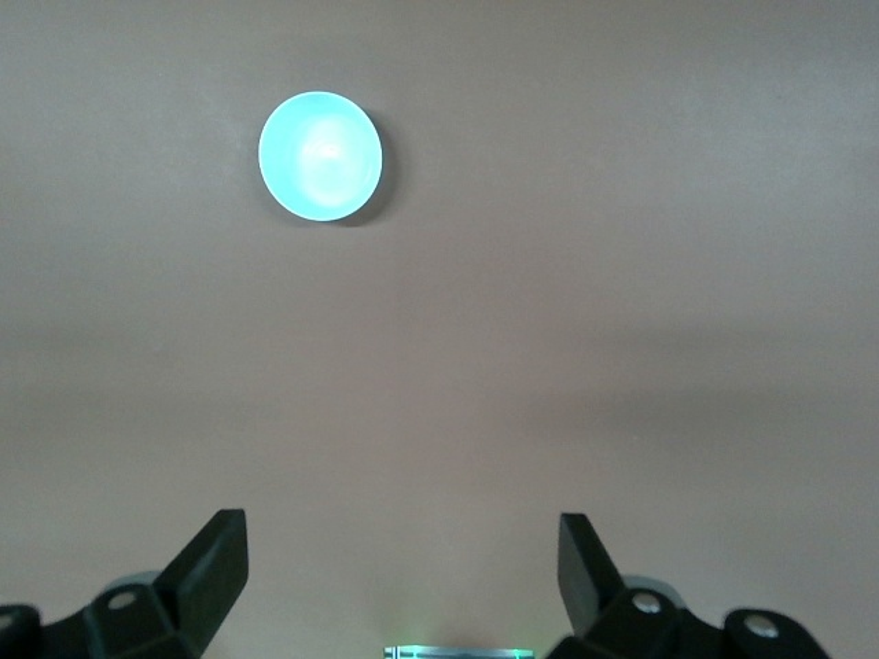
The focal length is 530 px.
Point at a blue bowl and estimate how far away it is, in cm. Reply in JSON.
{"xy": [322, 155], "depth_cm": 54.3}
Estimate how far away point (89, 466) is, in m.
0.642
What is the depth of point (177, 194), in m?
0.565
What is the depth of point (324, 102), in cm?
51.0
